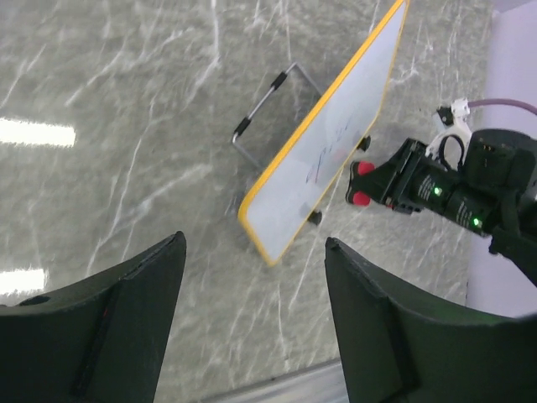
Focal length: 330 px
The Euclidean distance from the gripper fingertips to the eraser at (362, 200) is 42 cm.
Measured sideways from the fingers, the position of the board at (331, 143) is 8 cm right.
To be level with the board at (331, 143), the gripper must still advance 22 cm.
